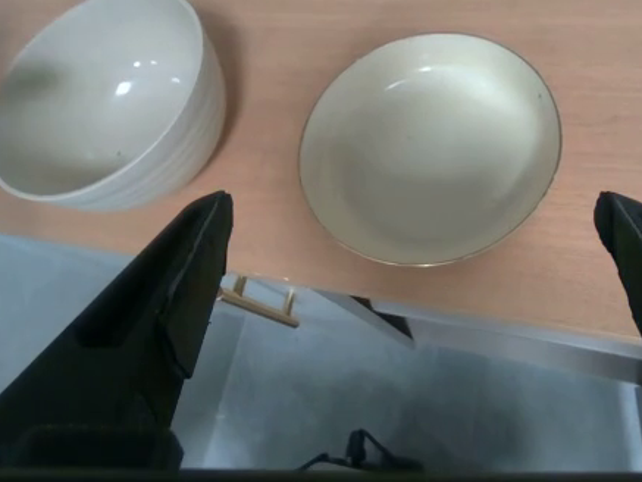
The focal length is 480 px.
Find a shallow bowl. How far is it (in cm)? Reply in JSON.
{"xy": [426, 144], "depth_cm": 30.8}
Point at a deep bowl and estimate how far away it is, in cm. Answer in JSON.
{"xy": [99, 93], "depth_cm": 36.1}
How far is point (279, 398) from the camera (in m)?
1.045
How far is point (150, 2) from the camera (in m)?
0.330
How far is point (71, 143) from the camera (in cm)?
34.2
